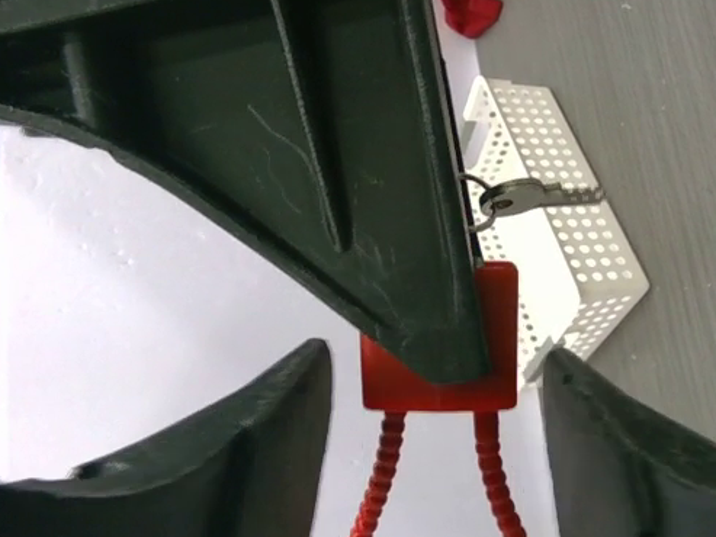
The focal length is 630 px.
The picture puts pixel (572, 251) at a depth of 52.3 centimetres.
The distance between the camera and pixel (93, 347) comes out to 70.6 centimetres.
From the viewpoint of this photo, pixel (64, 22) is 10.9 centimetres away.
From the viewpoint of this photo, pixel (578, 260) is 51.8 centimetres away.
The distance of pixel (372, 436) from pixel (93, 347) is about 31.7 centimetres.
